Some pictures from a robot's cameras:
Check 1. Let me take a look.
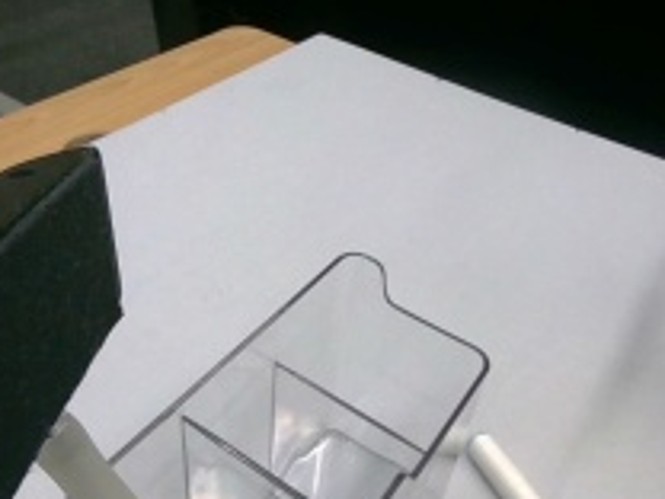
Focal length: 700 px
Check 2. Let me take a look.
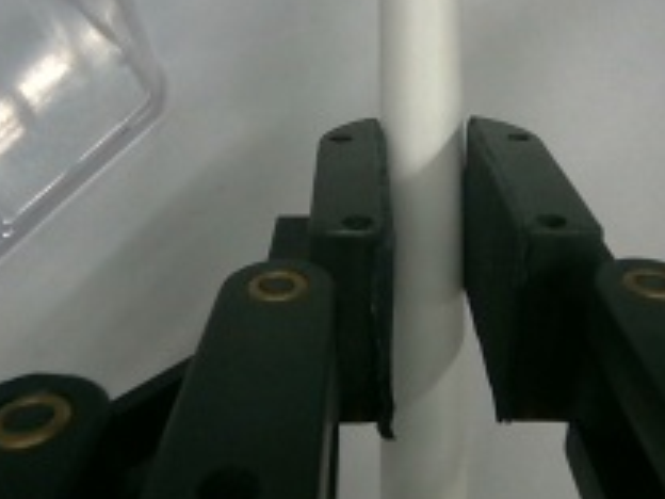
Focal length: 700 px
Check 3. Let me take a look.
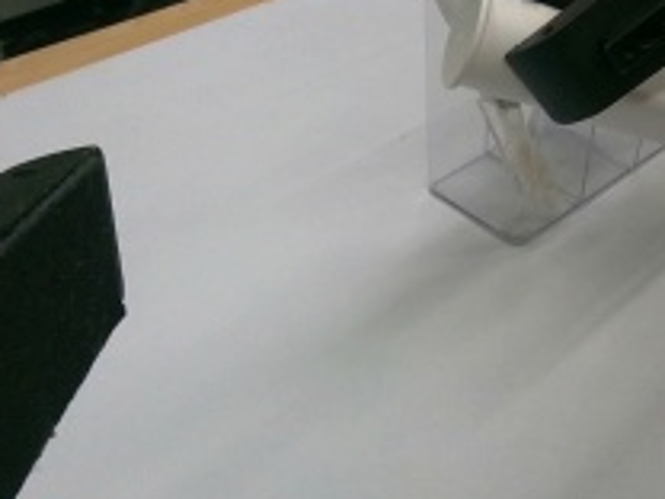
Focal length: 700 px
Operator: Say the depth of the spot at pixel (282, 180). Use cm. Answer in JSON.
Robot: {"answer_cm": 35.2}
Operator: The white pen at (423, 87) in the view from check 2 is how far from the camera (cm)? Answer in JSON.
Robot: {"answer_cm": 9.0}
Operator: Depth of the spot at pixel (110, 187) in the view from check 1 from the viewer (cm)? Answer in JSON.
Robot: {"answer_cm": 43.8}
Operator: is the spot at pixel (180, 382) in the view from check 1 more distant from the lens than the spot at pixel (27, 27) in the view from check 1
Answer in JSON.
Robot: {"answer": false}
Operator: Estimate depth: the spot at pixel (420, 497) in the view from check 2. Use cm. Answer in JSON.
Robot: {"answer_cm": 9.3}
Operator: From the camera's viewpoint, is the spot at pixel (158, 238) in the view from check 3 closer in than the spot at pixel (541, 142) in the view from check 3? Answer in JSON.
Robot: {"answer": false}
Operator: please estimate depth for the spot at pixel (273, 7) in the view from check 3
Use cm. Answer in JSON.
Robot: {"answer_cm": 51.8}
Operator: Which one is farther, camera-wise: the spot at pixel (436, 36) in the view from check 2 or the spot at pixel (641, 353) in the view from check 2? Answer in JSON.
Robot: {"answer": "spot at pixel (436, 36) in the view from check 2"}
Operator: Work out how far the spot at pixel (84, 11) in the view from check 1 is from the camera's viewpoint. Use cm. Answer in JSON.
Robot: {"answer_cm": 225.8}
